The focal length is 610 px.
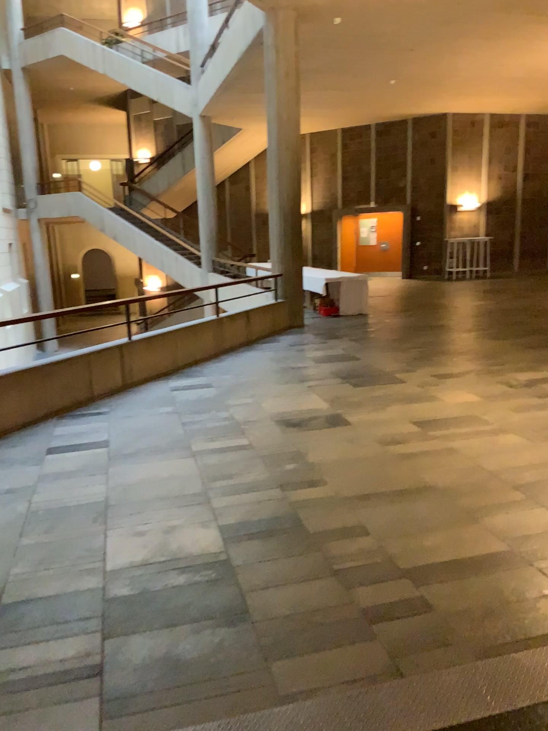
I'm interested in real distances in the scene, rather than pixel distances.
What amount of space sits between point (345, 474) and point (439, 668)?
179cm

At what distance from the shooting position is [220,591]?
2.72 meters

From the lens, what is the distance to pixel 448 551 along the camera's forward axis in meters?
2.98

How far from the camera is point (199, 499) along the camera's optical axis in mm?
3641

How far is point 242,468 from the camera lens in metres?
4.10

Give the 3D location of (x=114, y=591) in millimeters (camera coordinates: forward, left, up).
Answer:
(2734, 715, -1053)

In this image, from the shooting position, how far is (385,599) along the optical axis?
262cm

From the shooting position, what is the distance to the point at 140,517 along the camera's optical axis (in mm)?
3434

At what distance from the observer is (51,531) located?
10.8ft

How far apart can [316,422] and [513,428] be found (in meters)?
1.53

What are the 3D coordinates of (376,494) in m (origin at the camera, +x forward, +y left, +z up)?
(3.63, -0.62, -0.82)

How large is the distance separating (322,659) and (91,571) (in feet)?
4.05

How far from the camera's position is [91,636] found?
95.7 inches

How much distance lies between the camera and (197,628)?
2.47 m

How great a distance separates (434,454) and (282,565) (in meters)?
1.74

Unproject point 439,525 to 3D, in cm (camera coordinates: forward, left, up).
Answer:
(323, -89, -89)

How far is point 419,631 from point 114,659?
119cm
